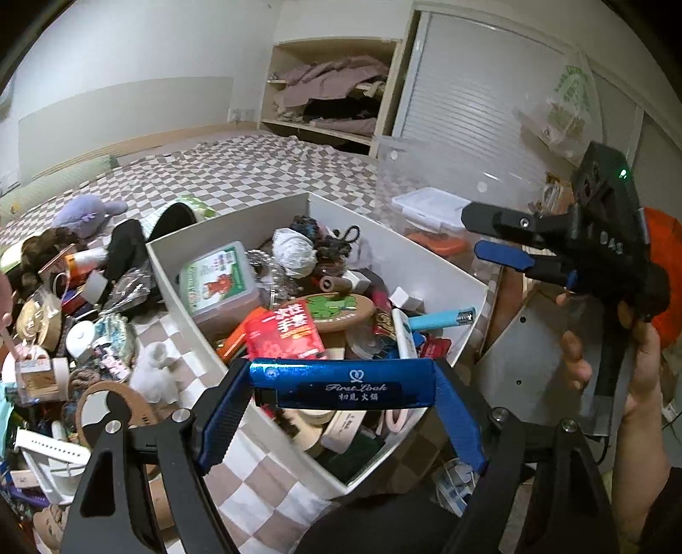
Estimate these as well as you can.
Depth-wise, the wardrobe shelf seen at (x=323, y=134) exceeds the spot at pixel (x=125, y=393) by 102.8 cm.
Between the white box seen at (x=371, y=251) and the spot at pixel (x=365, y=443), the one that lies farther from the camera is the white box seen at (x=371, y=251).
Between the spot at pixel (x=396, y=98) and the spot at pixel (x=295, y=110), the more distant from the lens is the spot at pixel (x=295, y=110).
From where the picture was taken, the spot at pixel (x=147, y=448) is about 5.5 cm away.
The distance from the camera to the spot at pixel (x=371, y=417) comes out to 19.6 cm.
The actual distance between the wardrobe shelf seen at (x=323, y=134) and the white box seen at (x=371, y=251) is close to 113.8 cm.
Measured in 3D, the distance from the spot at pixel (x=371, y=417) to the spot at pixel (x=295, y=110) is 147.2 cm.
